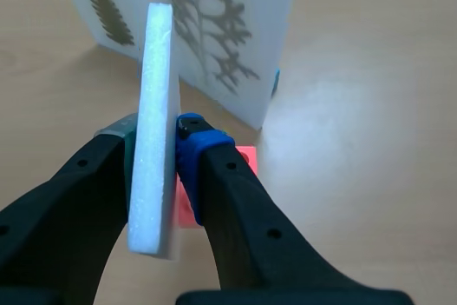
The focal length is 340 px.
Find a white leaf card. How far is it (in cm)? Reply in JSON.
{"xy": [153, 67], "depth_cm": 9.4}
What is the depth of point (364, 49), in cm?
25.3
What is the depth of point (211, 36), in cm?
18.7
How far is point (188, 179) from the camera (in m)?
0.10
